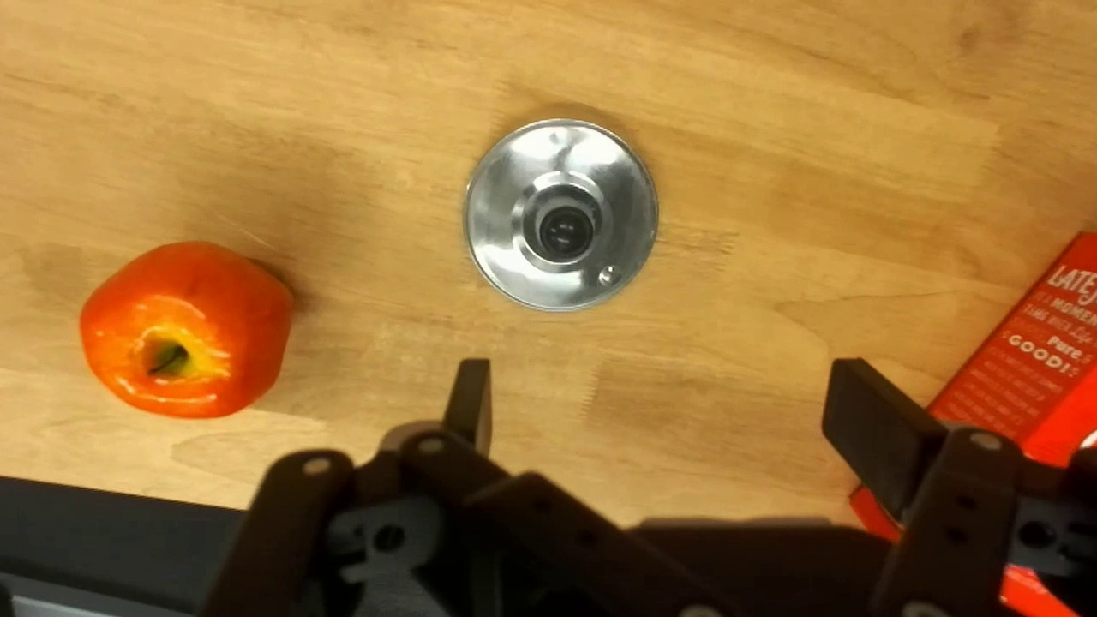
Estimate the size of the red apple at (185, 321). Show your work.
True size ≈ 7.5 cm
Edge pixels: (162, 415), (205, 242)
Apparent size = √((205 − 162)² + (415 − 242)²) = 178 px
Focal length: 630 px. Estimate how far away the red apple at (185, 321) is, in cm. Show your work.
Distance from the camera = focal length × true size ÷ apparent size = 630 × 7.5 ÷ 178 = 26.5 cm
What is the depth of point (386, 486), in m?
0.110
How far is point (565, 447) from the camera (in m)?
0.375
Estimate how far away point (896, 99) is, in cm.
30.5
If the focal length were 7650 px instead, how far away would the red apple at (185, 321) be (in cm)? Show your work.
Distance from the camera = focal length × true size ÷ apparent size = 7650 × 7.5 ÷ 178 = 322.3 cm
